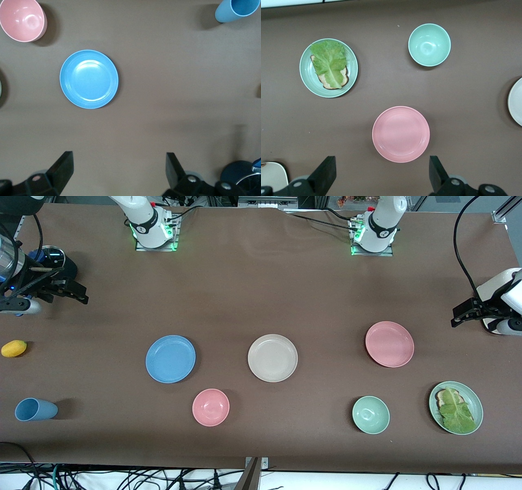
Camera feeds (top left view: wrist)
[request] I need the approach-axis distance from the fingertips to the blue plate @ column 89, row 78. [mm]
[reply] 400mm
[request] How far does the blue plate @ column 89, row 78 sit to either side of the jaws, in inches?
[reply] Left 5.2in
